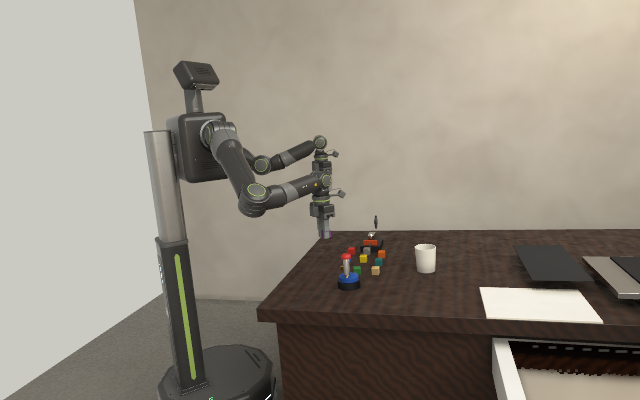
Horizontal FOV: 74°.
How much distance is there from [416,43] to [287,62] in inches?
33.87

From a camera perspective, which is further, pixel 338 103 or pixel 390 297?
pixel 338 103

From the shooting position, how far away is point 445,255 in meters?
1.820

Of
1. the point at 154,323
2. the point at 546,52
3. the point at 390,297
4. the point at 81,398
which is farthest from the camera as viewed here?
the point at 154,323

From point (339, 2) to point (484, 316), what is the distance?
2.225 meters

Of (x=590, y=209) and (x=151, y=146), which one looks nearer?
(x=151, y=146)

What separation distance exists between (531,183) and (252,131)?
1.894 meters

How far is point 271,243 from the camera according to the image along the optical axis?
10.573ft

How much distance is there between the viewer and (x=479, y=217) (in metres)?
2.796

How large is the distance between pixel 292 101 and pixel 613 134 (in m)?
1.986

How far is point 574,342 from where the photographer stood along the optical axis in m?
1.238

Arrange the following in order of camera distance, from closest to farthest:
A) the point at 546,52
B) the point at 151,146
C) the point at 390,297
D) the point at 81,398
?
the point at 390,297 < the point at 151,146 < the point at 81,398 < the point at 546,52

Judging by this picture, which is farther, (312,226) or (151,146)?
(312,226)

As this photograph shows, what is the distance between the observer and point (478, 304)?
1.346 metres

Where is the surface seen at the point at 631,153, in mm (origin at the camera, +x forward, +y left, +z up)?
(2503, -1822, 272)

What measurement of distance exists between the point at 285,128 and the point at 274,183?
407 millimetres

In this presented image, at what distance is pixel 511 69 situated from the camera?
2576 millimetres

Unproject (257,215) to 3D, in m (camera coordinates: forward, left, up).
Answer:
(1.388, 0.203, -0.050)

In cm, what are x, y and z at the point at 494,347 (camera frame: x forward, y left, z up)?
(124.8, -50.9, -43.0)

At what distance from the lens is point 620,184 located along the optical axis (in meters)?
2.549

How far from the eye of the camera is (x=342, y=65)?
2.827 m

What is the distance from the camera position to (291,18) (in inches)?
112.25

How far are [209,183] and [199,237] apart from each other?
1.480 feet
